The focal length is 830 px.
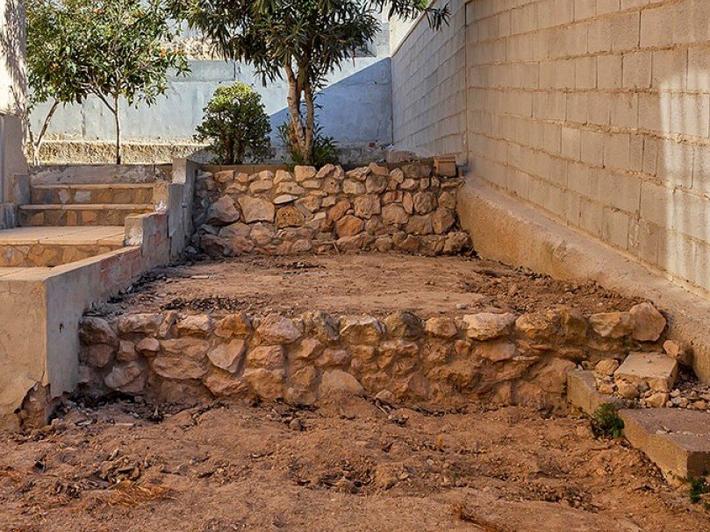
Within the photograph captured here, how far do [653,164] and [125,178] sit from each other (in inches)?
216

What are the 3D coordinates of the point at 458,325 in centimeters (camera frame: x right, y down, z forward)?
(53, 31, 461)

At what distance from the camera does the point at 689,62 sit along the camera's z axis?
174 inches

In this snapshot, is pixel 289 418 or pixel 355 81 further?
pixel 355 81

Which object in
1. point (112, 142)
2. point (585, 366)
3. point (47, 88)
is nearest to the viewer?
point (585, 366)

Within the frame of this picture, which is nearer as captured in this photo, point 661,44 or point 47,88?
point 661,44

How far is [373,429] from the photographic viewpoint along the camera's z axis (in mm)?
4163

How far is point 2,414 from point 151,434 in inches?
27.8

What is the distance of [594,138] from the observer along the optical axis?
222 inches

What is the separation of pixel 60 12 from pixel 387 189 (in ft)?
15.9

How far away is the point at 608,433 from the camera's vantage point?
4087 millimetres

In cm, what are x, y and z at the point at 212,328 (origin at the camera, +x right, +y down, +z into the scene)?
(-80, 34, 457)

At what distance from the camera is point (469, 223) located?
8.23m

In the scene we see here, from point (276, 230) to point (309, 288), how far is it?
2.62 meters

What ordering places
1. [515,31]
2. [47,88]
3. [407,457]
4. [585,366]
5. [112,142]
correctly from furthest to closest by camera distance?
1. [112,142]
2. [47,88]
3. [515,31]
4. [585,366]
5. [407,457]

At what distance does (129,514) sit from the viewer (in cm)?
303

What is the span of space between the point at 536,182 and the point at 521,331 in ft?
8.12

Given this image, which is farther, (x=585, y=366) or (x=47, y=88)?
(x=47, y=88)

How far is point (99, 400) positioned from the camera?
4421 mm

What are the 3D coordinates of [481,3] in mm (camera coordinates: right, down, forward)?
(1188, -2544, 7958)

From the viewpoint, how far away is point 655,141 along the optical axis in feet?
15.8

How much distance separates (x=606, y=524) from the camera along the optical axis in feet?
10.3

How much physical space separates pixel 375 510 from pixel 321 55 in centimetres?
625
